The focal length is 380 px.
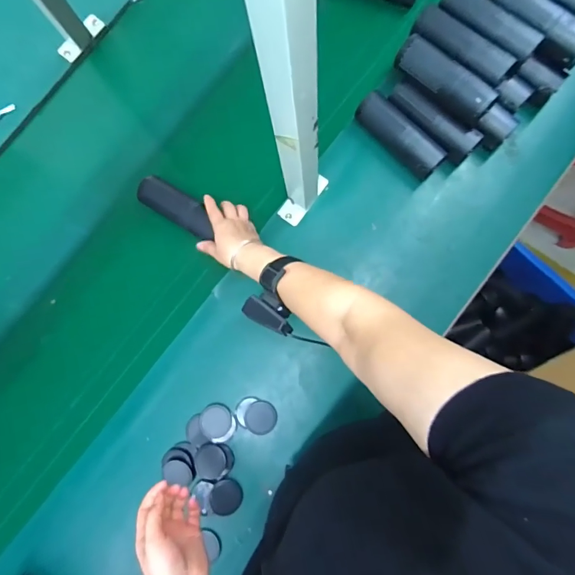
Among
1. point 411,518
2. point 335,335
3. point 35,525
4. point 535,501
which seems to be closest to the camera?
point 535,501

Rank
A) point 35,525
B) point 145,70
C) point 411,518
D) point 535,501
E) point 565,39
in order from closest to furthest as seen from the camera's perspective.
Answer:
1. point 535,501
2. point 411,518
3. point 565,39
4. point 35,525
5. point 145,70

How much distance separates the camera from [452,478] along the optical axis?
215 millimetres

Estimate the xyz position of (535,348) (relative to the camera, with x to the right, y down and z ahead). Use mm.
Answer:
(674, 166, 1029)

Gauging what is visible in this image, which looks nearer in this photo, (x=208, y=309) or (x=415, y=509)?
(x=415, y=509)

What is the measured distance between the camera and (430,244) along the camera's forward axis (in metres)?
0.636

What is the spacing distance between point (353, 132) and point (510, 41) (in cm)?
25.2

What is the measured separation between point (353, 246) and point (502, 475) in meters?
0.478

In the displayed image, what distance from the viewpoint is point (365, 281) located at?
63.3 centimetres

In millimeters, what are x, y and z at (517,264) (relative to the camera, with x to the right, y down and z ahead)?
(619, -63, 1020)

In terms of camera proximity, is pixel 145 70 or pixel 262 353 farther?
pixel 145 70

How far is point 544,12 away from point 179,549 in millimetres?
886

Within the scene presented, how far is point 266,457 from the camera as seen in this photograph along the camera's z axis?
61.5cm

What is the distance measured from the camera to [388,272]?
2.043 ft

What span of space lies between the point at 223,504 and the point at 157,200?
0.506 metres

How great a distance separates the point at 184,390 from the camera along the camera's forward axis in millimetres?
657

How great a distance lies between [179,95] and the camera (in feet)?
2.887

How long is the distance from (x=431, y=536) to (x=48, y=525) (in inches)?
27.12

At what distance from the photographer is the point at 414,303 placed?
2.008ft

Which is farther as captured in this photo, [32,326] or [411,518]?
[32,326]

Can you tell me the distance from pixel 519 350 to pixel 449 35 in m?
0.839

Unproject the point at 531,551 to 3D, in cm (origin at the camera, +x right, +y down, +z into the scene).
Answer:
(10.7, 11.6, 16.6)

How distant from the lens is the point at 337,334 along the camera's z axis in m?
0.401
